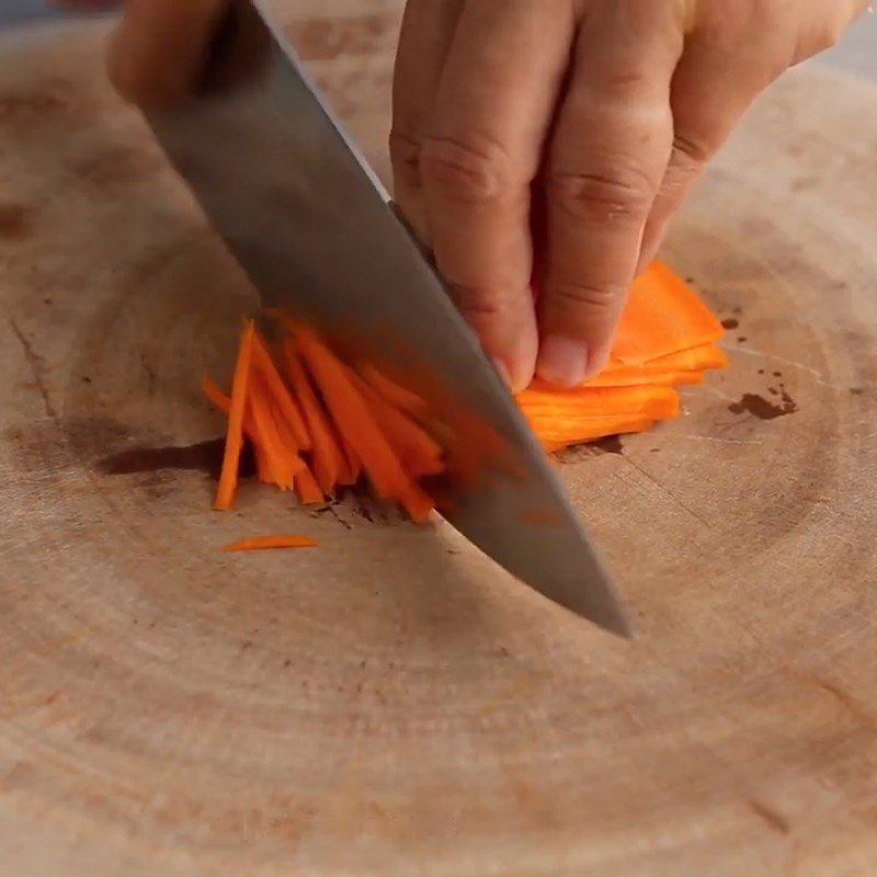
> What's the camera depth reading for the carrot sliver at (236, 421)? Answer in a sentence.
Judging by eye, the carrot sliver at (236, 421) is 31.9 centimetres from the camera.
